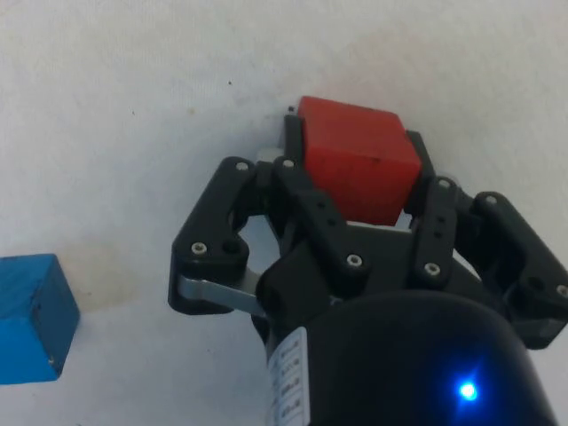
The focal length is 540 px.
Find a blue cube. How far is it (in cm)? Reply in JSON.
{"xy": [31, 315], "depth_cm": 27.0}
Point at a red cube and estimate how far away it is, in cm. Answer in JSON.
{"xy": [357, 169], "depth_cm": 20.8}
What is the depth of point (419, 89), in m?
0.26
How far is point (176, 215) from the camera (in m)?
0.29
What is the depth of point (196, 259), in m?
0.15
